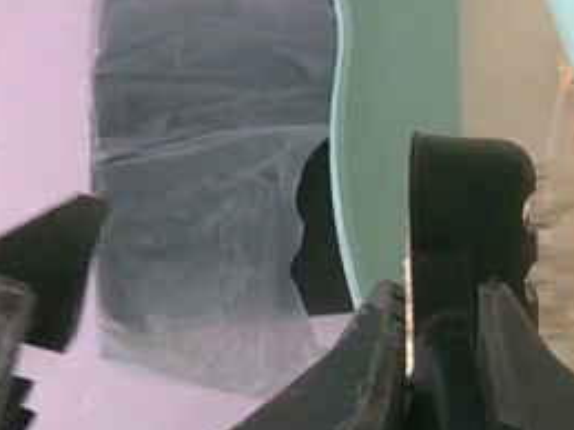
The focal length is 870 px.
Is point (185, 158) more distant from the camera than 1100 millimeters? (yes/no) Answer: No
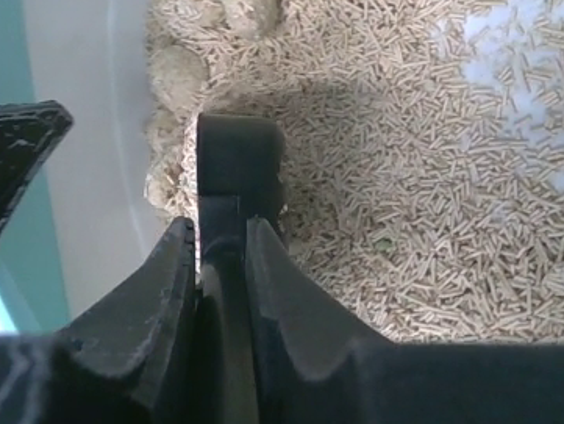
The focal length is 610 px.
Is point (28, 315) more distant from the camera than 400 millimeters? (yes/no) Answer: No
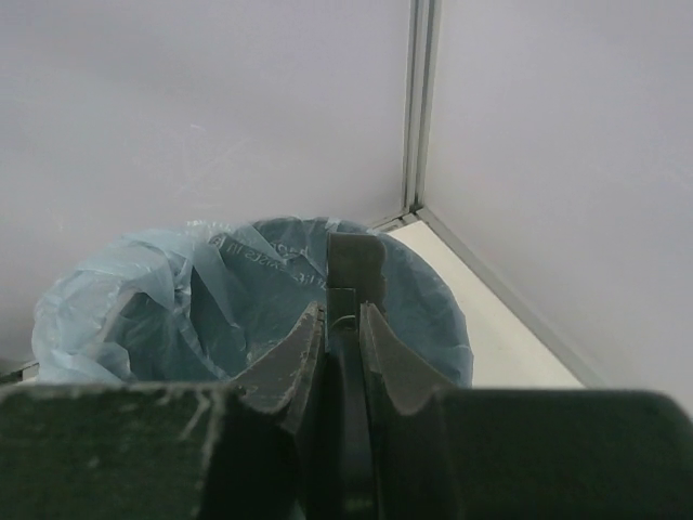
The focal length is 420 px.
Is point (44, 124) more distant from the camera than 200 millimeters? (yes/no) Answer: Yes
